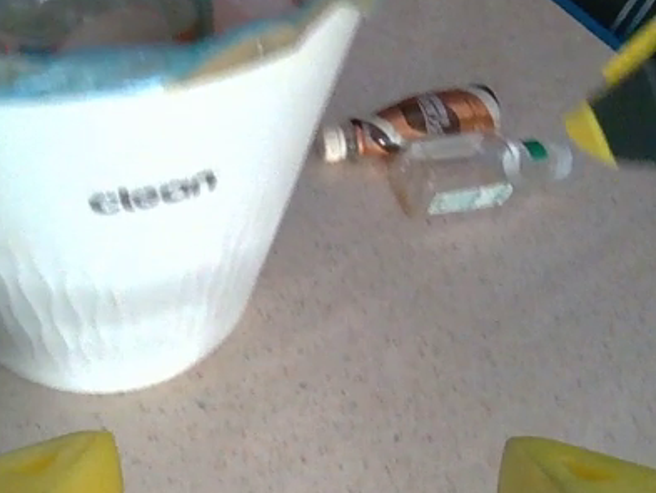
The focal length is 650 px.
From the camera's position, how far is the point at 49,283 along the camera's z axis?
290 millimetres

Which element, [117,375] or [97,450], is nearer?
[97,450]

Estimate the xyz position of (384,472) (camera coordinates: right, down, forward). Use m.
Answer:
(0.038, 0.151, 0.441)

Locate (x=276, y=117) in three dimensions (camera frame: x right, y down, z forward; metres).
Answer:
(-0.020, -0.049, 0.246)

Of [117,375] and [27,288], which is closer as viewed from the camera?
[27,288]

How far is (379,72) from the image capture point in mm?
677

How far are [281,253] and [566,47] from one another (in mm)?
473

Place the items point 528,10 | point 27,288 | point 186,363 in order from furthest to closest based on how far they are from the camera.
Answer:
1. point 528,10
2. point 186,363
3. point 27,288

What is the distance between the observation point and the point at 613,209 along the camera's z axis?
634 mm

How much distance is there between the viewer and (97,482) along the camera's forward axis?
0.278 ft

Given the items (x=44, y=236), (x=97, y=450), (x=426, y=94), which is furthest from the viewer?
(x=426, y=94)

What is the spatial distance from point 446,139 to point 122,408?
347mm

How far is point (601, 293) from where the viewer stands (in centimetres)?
57.1

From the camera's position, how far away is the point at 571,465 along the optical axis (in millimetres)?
80

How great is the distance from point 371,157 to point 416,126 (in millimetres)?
54

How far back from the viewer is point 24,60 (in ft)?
0.593

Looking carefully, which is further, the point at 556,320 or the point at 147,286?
the point at 556,320

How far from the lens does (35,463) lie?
0.260 feet

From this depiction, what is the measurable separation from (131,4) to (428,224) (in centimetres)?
31.3

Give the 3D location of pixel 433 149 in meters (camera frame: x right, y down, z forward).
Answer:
(0.092, -0.085, 0.572)

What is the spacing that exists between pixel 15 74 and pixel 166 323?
8.08 inches

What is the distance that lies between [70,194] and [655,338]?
0.499 meters

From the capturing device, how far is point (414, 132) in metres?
0.571
